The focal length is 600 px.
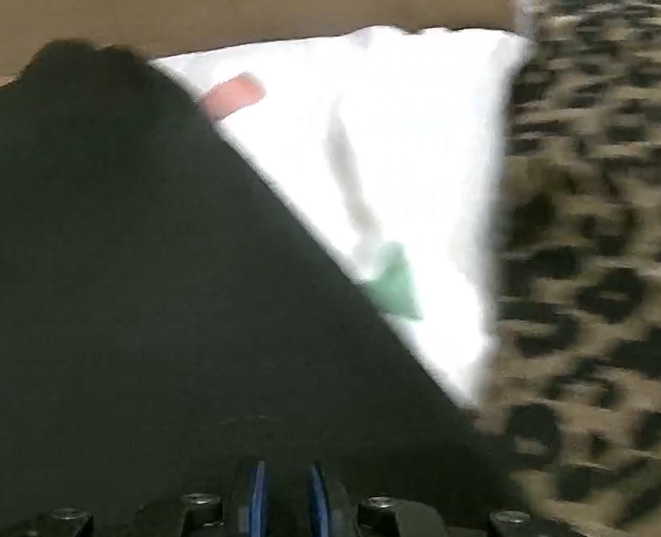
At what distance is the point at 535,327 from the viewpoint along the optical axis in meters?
0.213

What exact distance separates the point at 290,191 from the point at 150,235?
80mm

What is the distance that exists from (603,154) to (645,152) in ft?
0.057

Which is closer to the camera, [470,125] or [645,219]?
[645,219]

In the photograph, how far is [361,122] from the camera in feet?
1.116

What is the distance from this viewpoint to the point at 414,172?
0.311 m

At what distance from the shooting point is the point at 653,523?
0.150m

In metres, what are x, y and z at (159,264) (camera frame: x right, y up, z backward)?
(-0.085, 0.003, -0.296)

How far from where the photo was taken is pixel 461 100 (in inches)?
13.92

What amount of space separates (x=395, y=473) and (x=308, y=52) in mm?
362

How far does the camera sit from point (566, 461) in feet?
0.585

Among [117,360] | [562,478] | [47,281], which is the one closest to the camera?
[562,478]

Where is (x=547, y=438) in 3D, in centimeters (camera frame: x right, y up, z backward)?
(7.3, -5.5, -18.6)

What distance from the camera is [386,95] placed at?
358 millimetres

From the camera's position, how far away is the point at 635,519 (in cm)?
15.3

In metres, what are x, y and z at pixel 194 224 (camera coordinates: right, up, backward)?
(-0.070, 0.023, -0.306)

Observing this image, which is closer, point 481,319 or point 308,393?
point 308,393

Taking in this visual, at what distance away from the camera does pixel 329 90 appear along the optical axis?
40.5 cm

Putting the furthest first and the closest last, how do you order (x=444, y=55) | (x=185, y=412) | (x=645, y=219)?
(x=444, y=55) > (x=185, y=412) > (x=645, y=219)

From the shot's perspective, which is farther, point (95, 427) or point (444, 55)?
point (444, 55)

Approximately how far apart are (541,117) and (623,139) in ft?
0.126

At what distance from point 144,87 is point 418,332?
0.925ft

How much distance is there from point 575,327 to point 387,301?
8.0cm
